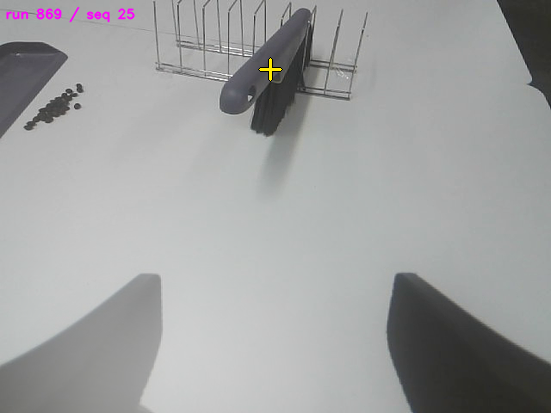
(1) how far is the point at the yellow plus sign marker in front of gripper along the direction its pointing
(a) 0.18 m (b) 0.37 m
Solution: b
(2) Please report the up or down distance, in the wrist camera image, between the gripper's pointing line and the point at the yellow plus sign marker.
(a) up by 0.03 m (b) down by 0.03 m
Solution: a
